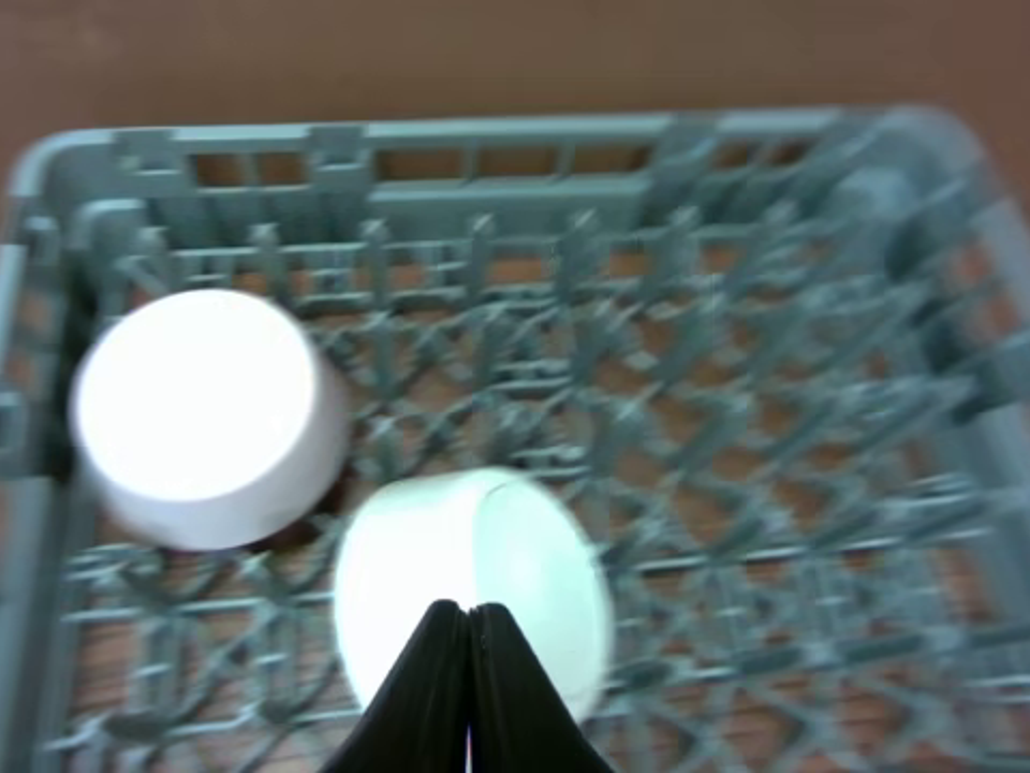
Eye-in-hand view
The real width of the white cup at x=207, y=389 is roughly 4.0 in.
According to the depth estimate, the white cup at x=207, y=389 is 11.4 in from the camera.
